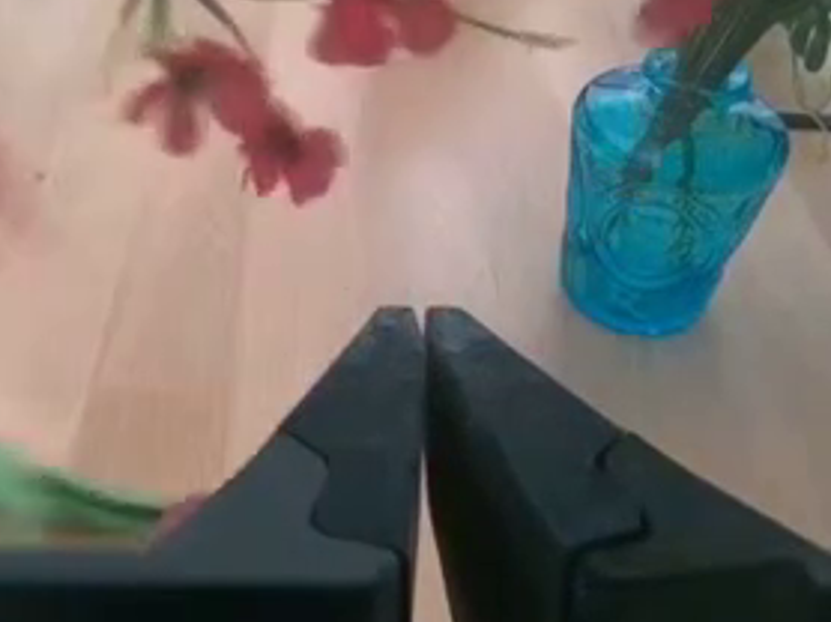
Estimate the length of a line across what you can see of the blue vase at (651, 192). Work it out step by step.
Physical size: about 6.1 cm
Edges: (570, 186), (764, 201)
Size in the image = sqrt((764 - 570)^2 + (201 - 186)^2) = 195 px
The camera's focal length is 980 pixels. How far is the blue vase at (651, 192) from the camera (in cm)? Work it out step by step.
Depth = focal length * physical size / size in the image = 980 * 6.1 / 195 = 30.7 cm
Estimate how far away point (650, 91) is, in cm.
31.6
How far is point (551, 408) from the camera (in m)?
0.080
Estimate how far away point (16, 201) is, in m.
0.395
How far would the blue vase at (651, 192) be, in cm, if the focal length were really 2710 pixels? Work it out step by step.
Depth = focal length * physical size / size in the image = 2710 * 6.1 / 195 = 84.8 cm
